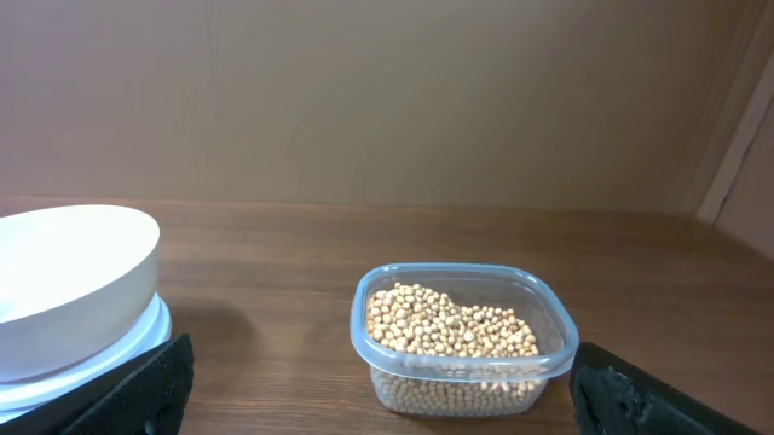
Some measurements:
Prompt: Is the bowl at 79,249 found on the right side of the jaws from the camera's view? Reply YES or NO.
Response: NO.

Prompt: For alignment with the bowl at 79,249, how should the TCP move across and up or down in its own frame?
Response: 28.0 centimetres to the left, 10.3 centimetres down.

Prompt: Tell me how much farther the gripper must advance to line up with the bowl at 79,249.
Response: 23.7 centimetres.

